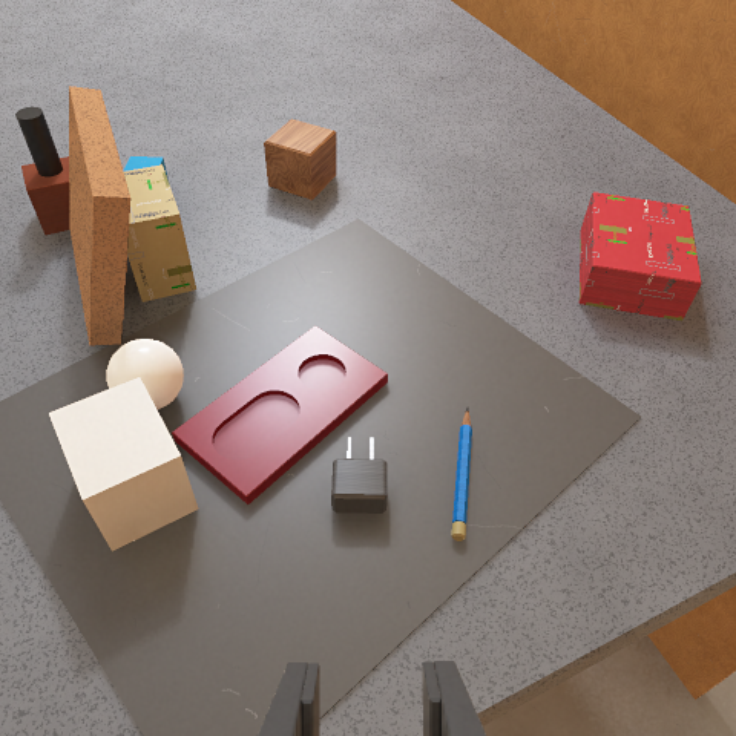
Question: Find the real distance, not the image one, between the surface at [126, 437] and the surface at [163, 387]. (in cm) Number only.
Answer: 5.6

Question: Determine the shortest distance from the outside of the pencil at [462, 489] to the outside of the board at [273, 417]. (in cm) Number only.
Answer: 5.3

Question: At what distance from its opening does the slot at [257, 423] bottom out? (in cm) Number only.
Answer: 0.4

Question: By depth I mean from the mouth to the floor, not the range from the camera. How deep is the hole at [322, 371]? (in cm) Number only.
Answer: 0.5

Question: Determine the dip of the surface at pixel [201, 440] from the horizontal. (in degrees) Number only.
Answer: 0

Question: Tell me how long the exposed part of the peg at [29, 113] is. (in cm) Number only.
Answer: 4.5

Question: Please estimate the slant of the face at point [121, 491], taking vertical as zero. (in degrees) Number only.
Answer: 1

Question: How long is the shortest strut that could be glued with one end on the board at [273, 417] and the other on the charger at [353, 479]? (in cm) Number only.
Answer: 1.6

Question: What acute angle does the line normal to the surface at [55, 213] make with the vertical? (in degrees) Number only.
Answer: 90

